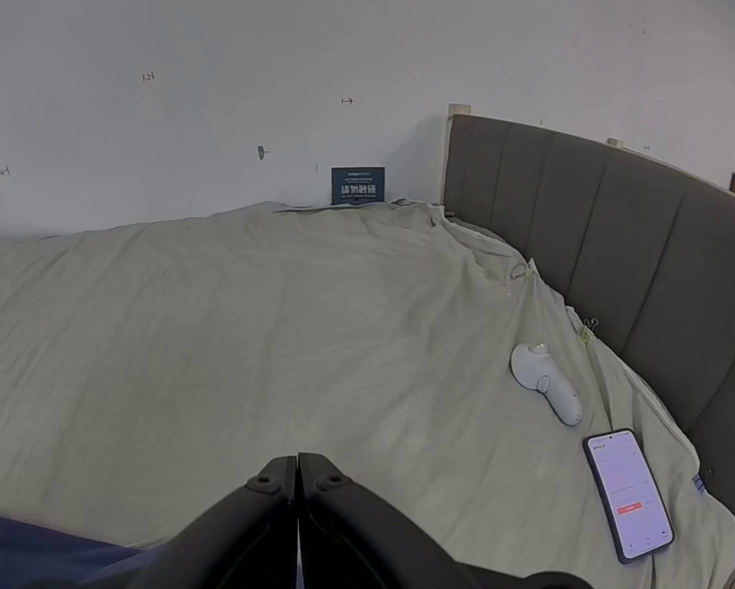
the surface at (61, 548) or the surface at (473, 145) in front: The surface at (61, 548)
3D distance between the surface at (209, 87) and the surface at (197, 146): 7 inches
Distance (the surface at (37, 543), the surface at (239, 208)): 40 inches
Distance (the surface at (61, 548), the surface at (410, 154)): 49 inches
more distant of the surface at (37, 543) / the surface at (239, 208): The surface at (239, 208)
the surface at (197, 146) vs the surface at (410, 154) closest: The surface at (197, 146)
